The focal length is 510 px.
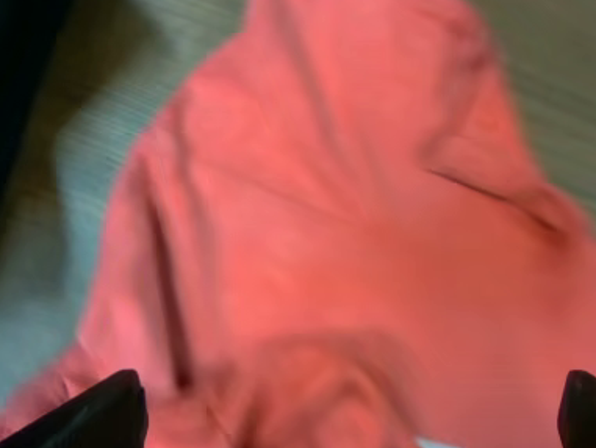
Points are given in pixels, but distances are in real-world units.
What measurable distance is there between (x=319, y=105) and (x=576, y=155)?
14.2 cm

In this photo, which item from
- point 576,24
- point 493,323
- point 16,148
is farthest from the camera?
point 576,24

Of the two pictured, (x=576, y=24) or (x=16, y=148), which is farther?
(x=576, y=24)

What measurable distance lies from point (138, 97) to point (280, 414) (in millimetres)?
154

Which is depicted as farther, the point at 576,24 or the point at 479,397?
the point at 576,24

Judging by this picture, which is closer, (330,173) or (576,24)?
(330,173)

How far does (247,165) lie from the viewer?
238mm

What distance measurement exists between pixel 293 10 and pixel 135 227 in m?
0.129

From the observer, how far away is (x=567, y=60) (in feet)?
0.874

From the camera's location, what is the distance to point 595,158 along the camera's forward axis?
26.0 centimetres

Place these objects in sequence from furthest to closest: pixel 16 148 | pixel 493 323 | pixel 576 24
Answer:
pixel 576 24, pixel 493 323, pixel 16 148

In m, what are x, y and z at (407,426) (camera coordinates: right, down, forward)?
(0.050, 0.093, 0.229)

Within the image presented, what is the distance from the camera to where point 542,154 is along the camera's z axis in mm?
256

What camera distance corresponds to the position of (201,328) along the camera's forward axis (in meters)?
0.225

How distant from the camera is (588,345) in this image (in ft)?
0.801

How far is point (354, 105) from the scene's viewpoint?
0.813ft

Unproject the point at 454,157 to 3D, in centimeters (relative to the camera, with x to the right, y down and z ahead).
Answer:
(8.0, -3.4, 25.0)

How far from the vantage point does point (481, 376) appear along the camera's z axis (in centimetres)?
23.5

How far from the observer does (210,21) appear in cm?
24.6

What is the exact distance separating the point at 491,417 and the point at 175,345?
14.9 cm

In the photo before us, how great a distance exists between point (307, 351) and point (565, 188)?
15.9 centimetres

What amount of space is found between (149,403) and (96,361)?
0.091 ft

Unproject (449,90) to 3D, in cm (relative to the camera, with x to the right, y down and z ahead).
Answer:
(7.9, -6.9, 25.5)
